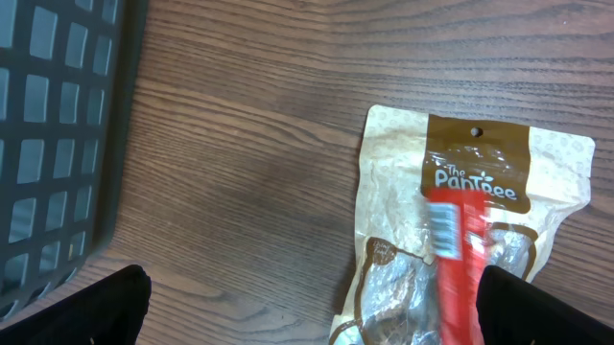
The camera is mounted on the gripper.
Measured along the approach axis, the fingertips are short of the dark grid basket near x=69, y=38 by 13.1 cm.
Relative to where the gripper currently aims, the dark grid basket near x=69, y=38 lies 14.3 cm to the left and 6.3 cm up.
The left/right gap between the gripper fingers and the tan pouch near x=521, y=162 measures 14.6 cm to the right.
